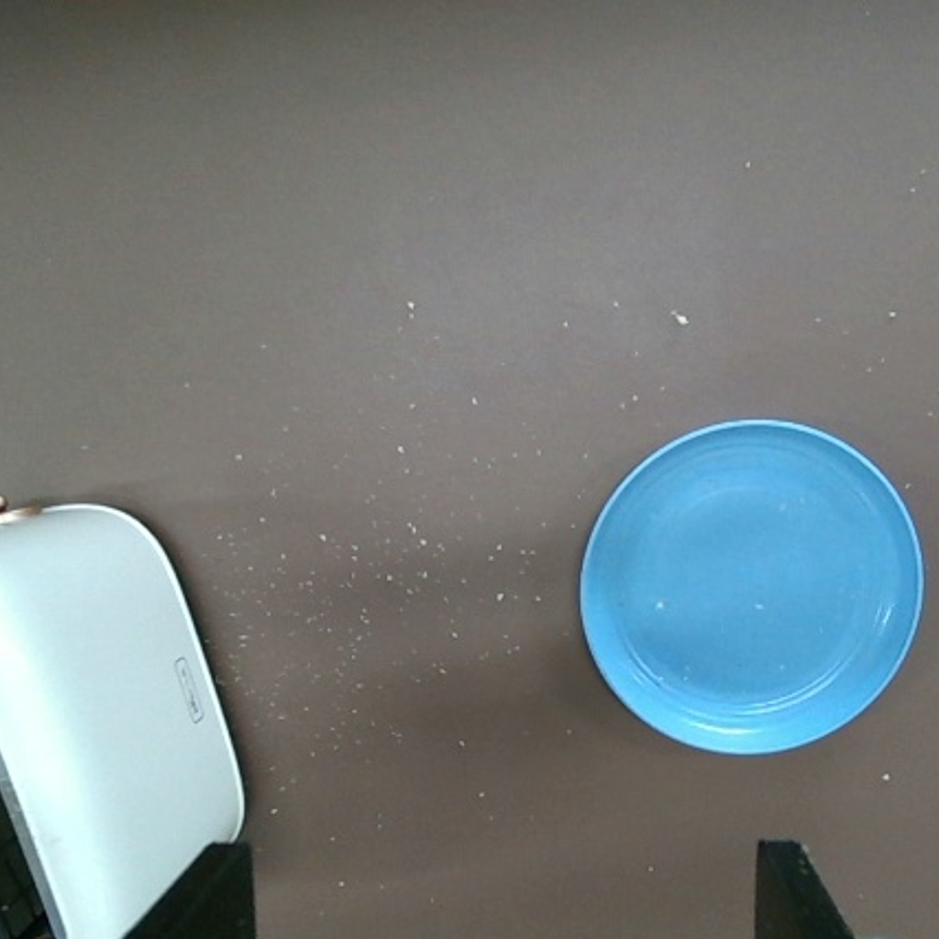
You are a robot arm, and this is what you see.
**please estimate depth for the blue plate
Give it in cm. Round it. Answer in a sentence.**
That's 51 centimeters.

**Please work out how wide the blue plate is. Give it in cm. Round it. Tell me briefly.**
Maybe 20 centimeters.

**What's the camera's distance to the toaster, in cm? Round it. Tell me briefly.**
Looks like 36 centimeters.

